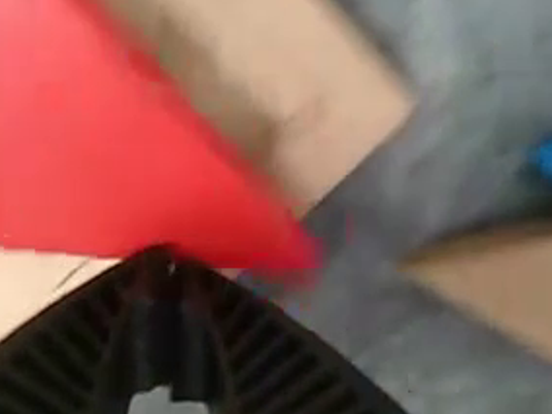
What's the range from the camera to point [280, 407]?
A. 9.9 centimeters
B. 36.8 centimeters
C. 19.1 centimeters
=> A. 9.9 centimeters
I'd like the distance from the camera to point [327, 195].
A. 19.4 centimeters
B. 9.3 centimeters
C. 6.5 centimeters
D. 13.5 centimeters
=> D. 13.5 centimeters
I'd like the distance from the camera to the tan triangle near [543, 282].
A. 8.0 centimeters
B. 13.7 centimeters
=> B. 13.7 centimeters
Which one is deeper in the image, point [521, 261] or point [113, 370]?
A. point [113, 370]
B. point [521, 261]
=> B. point [521, 261]
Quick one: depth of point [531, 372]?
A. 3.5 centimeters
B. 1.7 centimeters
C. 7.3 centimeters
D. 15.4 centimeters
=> D. 15.4 centimeters
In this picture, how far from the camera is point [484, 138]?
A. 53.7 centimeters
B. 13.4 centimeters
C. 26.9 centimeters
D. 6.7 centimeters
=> B. 13.4 centimeters
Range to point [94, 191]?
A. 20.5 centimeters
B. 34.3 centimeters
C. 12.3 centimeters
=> C. 12.3 centimeters
